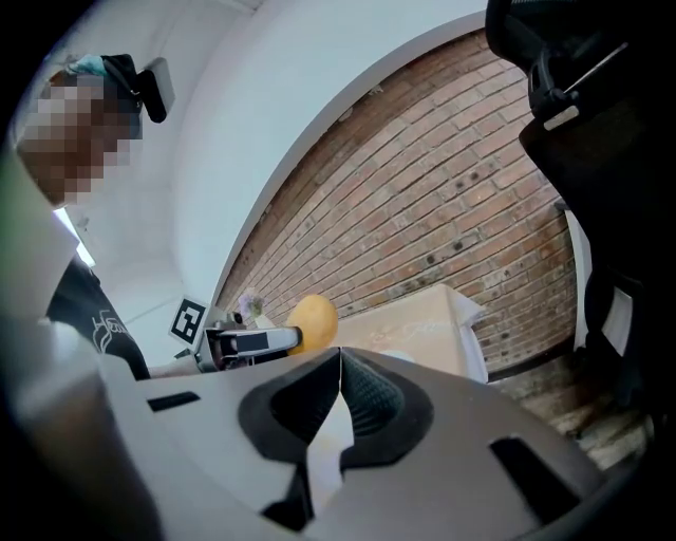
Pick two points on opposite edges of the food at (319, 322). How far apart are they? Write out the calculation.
Real span: about 6.7 cm
Endpoints: (286, 325), (337, 321)
Span in the image = sqrt((337 - 286)^2 + (325 - 321)^2) = 51 px
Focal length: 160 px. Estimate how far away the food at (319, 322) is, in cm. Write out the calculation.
Depth = focal length * real span / span in the image = 160 * 6.7 / 51 = 21.0 cm
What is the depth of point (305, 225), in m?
0.775
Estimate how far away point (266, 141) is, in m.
0.543
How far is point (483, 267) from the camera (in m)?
0.466
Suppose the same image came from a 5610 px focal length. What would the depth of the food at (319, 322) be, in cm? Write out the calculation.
Depth = focal length * real span / span in the image = 5610 * 6.7 / 51 = 737.0 cm
